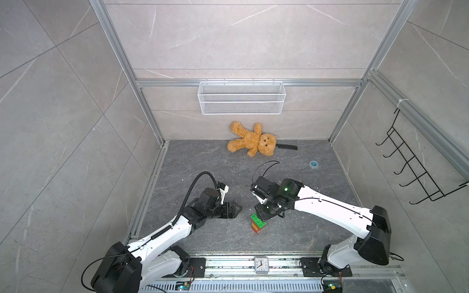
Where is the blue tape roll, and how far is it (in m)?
(313, 164), 1.101 m
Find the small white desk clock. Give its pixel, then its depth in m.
(261, 265), 0.745 m
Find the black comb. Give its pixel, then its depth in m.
(294, 147), 1.199 m
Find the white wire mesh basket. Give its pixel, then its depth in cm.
(272, 99), 90.7 cm
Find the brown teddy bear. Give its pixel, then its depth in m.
(256, 142), 1.136 m
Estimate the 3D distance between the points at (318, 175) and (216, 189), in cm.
67.5
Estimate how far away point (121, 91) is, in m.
0.856
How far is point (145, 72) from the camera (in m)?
0.907
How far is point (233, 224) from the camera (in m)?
0.871
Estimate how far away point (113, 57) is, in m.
0.805
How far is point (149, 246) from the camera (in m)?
0.463
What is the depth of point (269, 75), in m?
0.922
